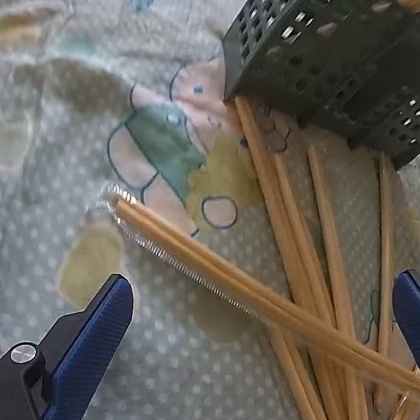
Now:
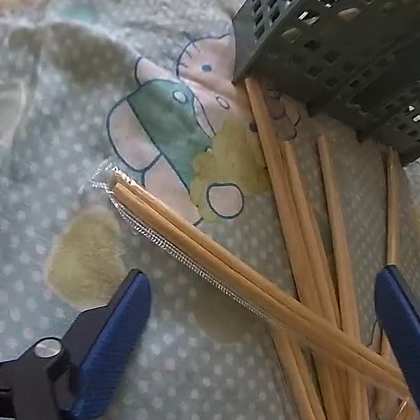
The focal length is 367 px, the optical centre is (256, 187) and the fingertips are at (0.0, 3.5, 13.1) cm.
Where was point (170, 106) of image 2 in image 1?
[164, 129]
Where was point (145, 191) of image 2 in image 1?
[144, 206]
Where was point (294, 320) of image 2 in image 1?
[289, 321]
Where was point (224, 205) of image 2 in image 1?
[218, 216]
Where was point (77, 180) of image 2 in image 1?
[83, 200]
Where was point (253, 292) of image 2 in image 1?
[248, 296]
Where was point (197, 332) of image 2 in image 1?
[197, 332]
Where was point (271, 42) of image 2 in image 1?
[256, 62]
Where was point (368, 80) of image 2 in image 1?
[353, 90]
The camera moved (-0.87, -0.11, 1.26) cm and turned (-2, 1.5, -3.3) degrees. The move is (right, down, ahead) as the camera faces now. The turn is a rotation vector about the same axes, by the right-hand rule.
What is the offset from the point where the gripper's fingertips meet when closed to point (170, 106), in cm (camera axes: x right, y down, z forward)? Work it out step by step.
Same point in image 1: (164, 129)
Lens distortion: small
Corrected for the turn = (164, 129) rotated by (2, -1.5, 3.3) degrees = (157, 110)
Parallax in x = 157 − 170 = -13 px
Pixels from centre = 157 − 256 = -99 px
Depth = (focal length × move right − pixels from centre × move ahead) ÷ parallax = (367 × (-0.87) − (-99) × 1.26) ÷ (-13) = (-319.29 − (-124.74)) ÷ (-13) = -194.55 ÷ (-13) = 15.0 cm
Right of the camera ≈ -3.7 cm
Down from the camera ≈ -3.4 cm
Offset = (right, down, depth) − fingertips = (-3.7, -3.4, 15.0) − (0.0, 3.5, 13.1) = (-3.7, -6.9, 1.9) cm
If I closed now, would that point be between the fingertips? no
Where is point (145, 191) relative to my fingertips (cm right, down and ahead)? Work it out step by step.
Same point in image 1: (144, 206)
Lens distortion: small
Corrected for the turn = (144, 206) rotated by (2, -1.5, 3.3) degrees = (133, 186)
Parallax in x = 133 − 145 = -12 px
Pixels from centre = 133 − 256 = -123 px
Depth = (focal length × move right − pixels from centre × move ahead) ÷ parallax = (367 × (-0.87) − (-123) × 1.26) ÷ (-12) = (-319.29 − (-154.98)) ÷ (-12) = -164.31 ÷ (-12) = 13.7 cm
Right of the camera ≈ -4.3 cm
Down from the camera ≈ 0.2 cm
Offset = (right, down, depth) − fingertips = (-4.3, 0.2, 13.7) − (0.0, 3.5, 13.1) = (-4.3, -3.3, 0.6) cm
If I closed now, would that point be between the fingertips? no
